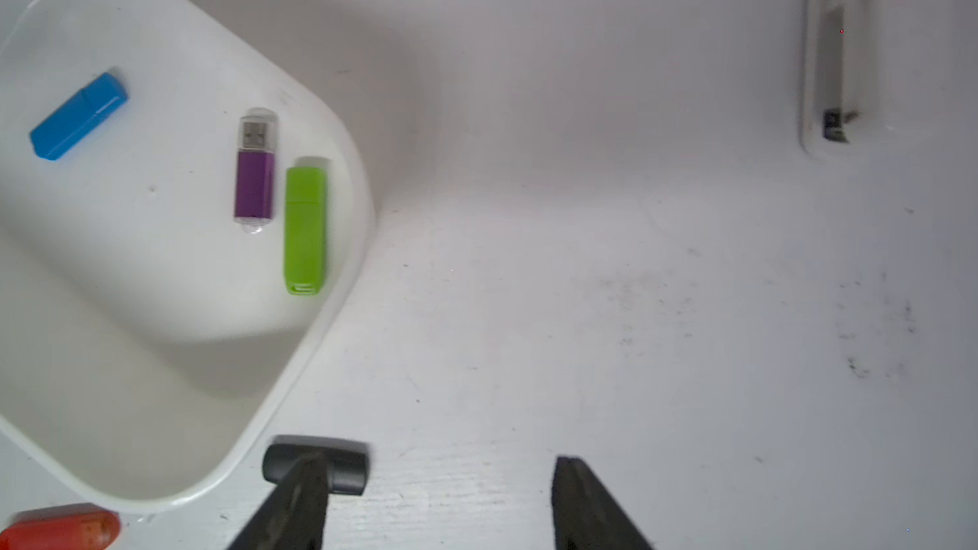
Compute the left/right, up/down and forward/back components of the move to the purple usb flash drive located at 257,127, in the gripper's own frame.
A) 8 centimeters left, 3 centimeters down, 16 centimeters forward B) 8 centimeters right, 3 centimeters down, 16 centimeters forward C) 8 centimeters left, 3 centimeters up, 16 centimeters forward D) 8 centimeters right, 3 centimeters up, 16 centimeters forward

C

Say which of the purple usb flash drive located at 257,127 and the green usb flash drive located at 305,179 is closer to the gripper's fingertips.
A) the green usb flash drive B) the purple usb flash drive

A

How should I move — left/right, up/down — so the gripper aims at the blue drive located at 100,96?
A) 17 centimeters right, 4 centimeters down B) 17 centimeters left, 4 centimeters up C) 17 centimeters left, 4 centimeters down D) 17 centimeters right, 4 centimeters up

B

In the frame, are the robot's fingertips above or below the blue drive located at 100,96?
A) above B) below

B

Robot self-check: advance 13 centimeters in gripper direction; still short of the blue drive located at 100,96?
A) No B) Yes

B

